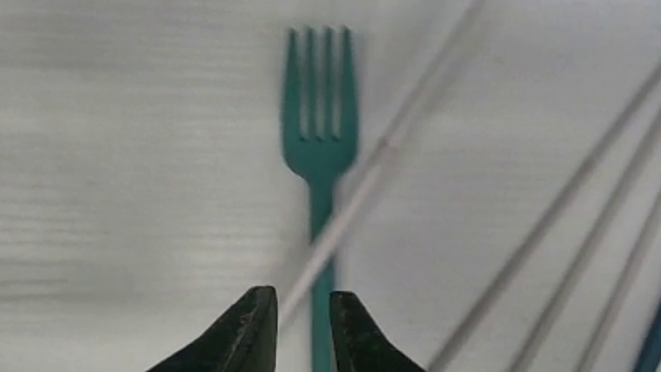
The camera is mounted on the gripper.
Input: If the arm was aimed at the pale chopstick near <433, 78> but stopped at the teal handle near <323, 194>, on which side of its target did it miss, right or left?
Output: left
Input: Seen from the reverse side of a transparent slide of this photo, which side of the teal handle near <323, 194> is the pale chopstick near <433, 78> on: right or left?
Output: left
